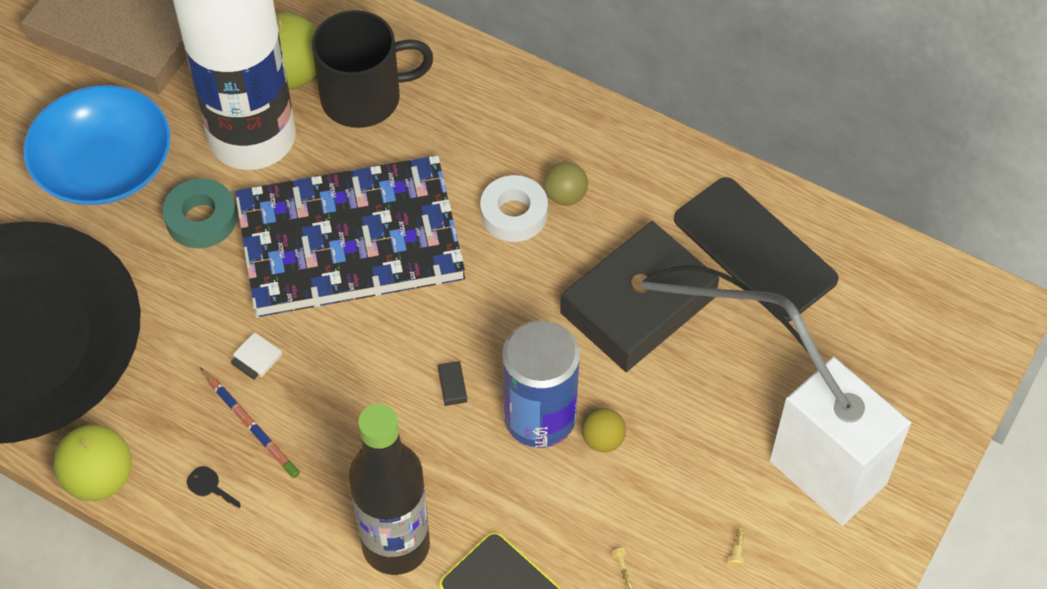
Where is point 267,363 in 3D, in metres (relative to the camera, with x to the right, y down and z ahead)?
(-0.236, 0.064, 1.686)

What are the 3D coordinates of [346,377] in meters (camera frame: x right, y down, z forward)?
(-0.163, 0.077, 1.687)

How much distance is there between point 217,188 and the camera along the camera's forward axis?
177.4 cm

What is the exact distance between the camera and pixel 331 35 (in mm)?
1819

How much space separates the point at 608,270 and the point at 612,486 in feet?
0.678

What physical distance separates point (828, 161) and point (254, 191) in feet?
2.368

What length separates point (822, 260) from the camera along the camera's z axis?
1.745 metres

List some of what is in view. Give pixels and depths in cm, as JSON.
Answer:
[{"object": "can", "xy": [540, 384], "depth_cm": 154.7}, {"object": "block", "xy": [452, 383], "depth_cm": 167.1}]

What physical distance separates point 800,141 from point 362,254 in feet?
2.103

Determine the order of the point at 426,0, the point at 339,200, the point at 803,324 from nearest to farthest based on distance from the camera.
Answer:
the point at 803,324 < the point at 339,200 < the point at 426,0

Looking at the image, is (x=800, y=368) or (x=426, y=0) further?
(x=426, y=0)

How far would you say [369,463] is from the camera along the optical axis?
1438 millimetres

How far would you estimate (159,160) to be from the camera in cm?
179.1

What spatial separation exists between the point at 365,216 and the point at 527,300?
179mm

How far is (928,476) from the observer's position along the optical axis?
1.635 meters

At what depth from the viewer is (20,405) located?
1.666 m

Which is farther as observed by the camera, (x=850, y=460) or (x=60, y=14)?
(x=60, y=14)

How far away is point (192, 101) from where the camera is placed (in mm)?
1854
